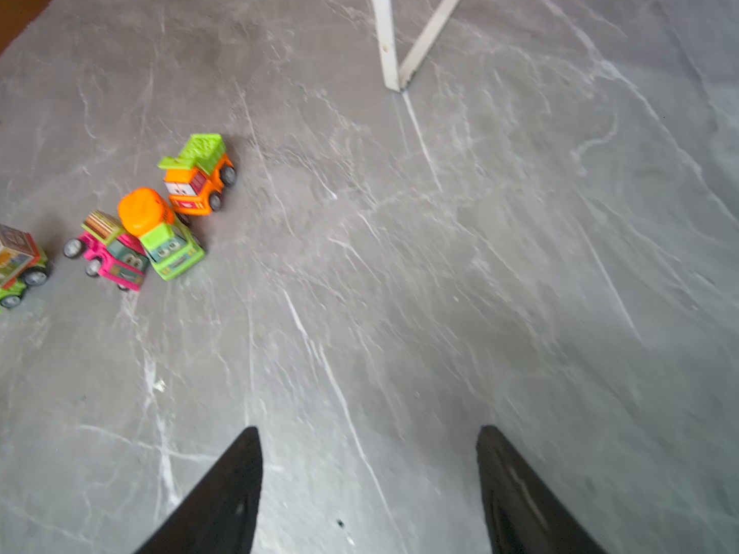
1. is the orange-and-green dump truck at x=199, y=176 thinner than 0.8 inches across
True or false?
False.
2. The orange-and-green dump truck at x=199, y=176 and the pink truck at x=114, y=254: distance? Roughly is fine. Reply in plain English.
~3 inches
